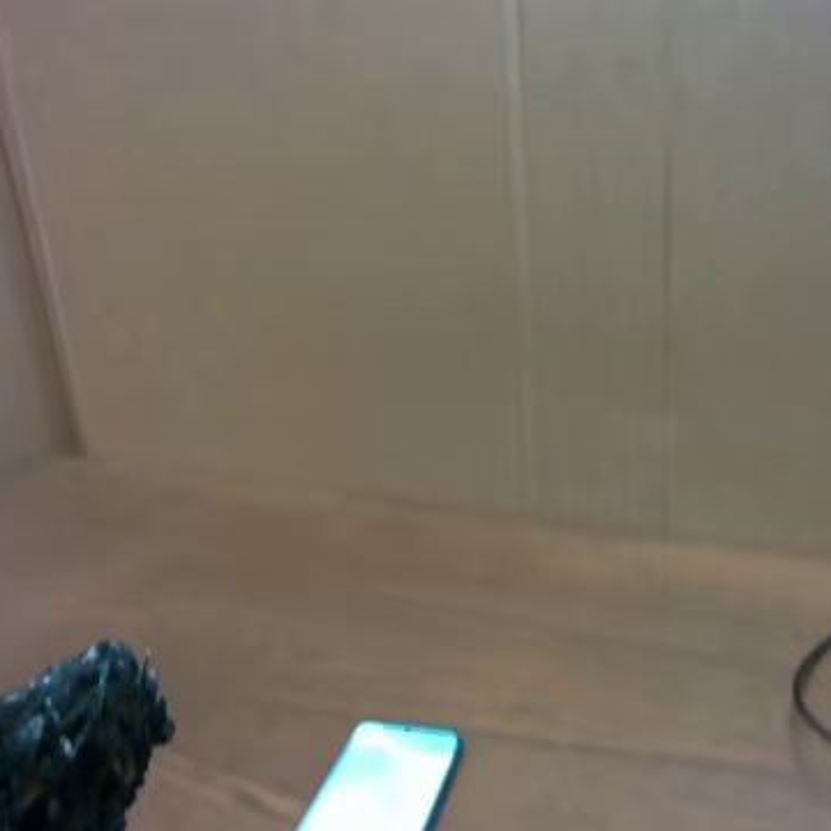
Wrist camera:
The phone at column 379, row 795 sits 16.2 in from the gripper's fingertips.
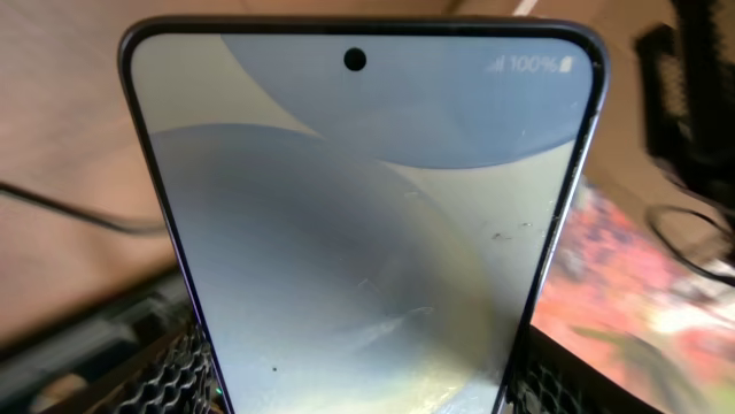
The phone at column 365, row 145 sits 2.1 in from the gripper's fingertips.
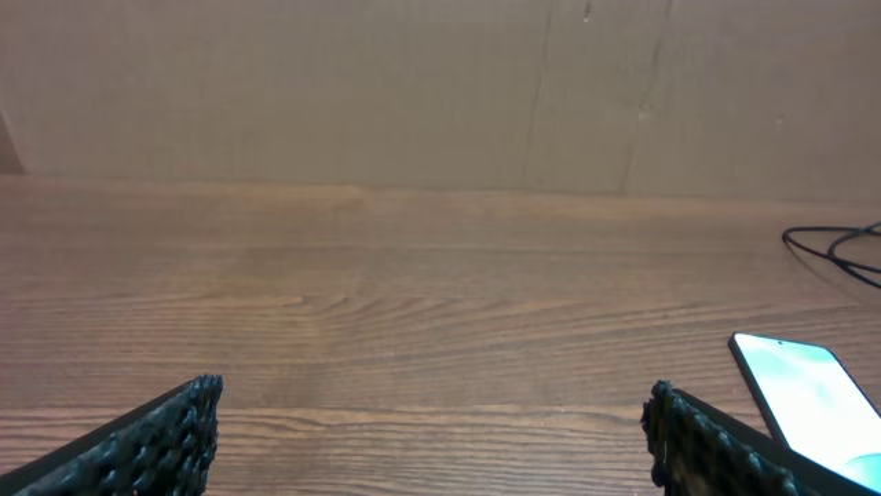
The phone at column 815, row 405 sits 13.6 in from the gripper's fingertips.
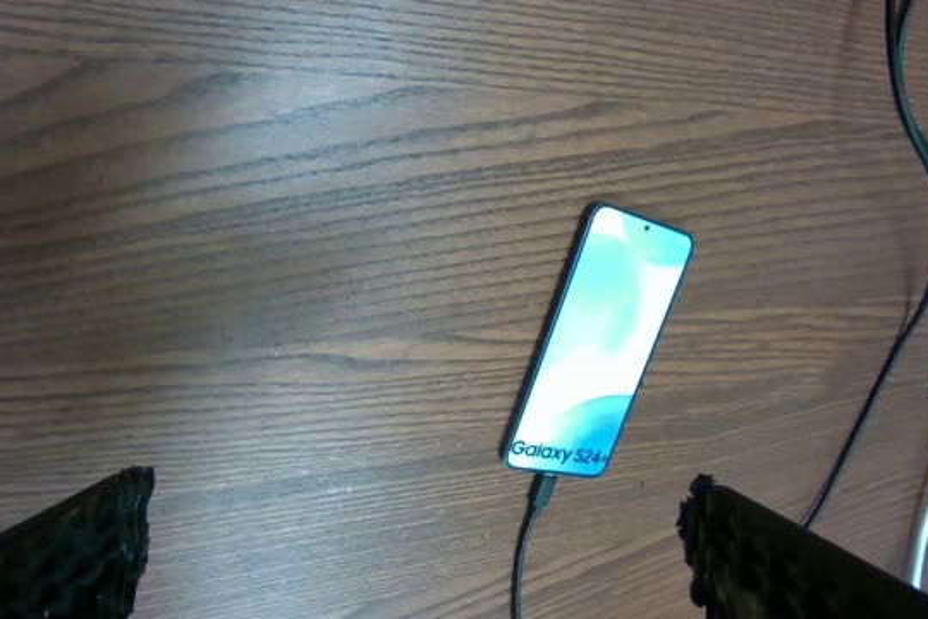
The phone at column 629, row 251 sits 9.8 in from the gripper's fingertips.
